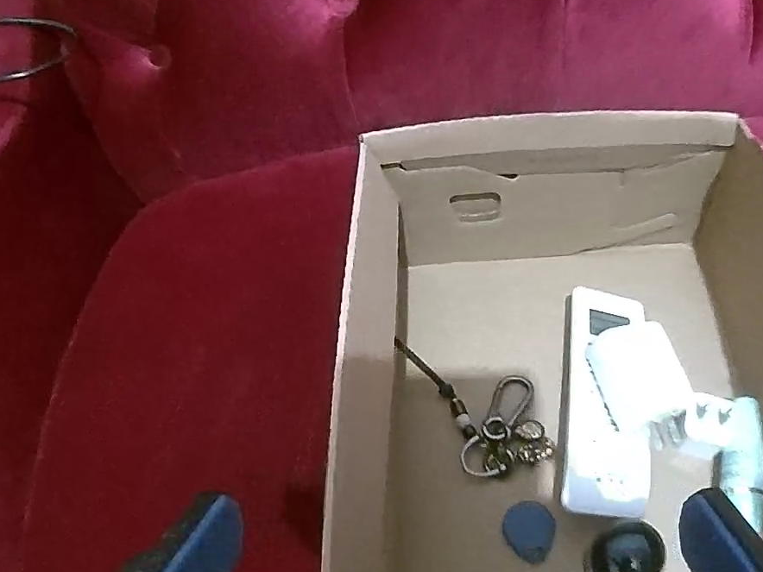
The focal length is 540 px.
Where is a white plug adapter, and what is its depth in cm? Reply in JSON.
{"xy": [646, 376], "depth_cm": 26.2}
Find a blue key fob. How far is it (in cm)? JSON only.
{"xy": [530, 530], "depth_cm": 27.1}
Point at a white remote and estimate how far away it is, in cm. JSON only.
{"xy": [594, 436], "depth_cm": 27.0}
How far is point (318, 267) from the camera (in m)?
0.39
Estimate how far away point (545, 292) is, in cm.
34.6
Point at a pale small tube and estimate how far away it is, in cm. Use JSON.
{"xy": [740, 444], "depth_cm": 25.6}
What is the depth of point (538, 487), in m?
0.29
